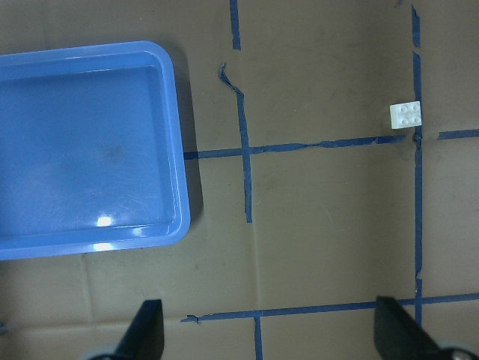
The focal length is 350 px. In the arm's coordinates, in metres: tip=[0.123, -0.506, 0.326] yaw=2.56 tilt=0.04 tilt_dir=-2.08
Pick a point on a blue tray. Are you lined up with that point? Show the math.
Blue tray: pixel (92, 165)
Going straight down, the gripper lands at: (251, 203)
Gap right in the image ~ -0.219 m
Gap up in the image ~ 0.060 m
Image right, in the arm's axes = (cos(yaw), sin(yaw)) = (cos(2.56), sin(2.56)) = (-0.836, 0.549)
Image up, in the arm's axes = (-sin(yaw), cos(yaw)) = (-0.549, -0.836)
Move = gap right * image right + gap up * image up = -0.219 * (-0.836, 0.549) + 0.060 * (-0.549, -0.836) = (0.150, -0.170) m
Goal = tip + move = (0.123, -0.506) + (0.150, -0.170) = (0.273, -0.676) m
Distance to move = sqrt(0.150**2 + (-0.170)**2) = 0.227 m
Lined up (within 0.02 m)? 0.227 >= 0.02, so no
